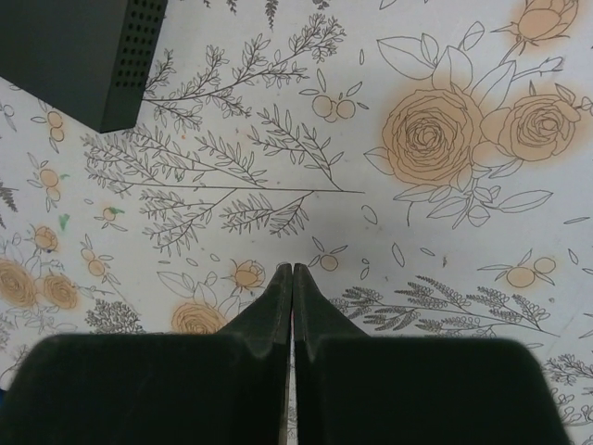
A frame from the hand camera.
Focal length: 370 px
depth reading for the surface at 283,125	6.6 in
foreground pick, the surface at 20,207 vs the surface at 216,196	The surface at 216,196
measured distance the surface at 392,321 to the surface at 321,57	5.3 in
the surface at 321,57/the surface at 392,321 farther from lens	The surface at 392,321
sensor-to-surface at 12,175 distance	8.7 in
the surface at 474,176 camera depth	6.1 in
